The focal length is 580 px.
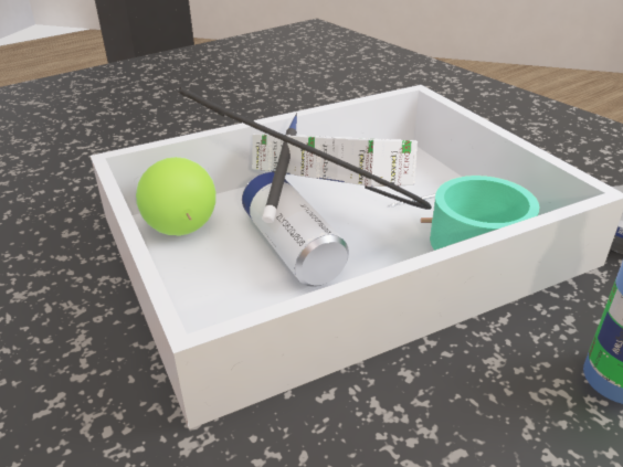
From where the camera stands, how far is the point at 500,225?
0.51 meters

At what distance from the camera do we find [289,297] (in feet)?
1.68

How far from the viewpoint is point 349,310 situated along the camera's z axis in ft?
1.36

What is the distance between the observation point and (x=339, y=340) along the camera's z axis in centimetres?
42.8

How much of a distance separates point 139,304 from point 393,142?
0.848 ft

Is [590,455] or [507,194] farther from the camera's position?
[507,194]

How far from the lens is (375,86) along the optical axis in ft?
3.05

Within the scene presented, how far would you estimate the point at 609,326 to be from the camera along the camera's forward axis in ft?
1.32

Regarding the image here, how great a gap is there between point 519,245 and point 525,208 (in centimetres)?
8.9

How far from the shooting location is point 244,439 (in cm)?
39.5

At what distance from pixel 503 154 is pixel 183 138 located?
0.33 metres

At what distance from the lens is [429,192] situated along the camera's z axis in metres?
0.65

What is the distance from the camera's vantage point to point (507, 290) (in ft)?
1.63

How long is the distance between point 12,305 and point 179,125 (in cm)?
38.4

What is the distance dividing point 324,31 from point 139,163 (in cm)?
70.5

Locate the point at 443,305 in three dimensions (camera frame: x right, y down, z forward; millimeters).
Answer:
(104, 57, 465)

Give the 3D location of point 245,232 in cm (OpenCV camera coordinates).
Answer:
(-6.7, -0.1, 59.3)

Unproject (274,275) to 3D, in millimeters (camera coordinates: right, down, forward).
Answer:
(-34, 39, 536)

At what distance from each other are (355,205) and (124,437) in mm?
339
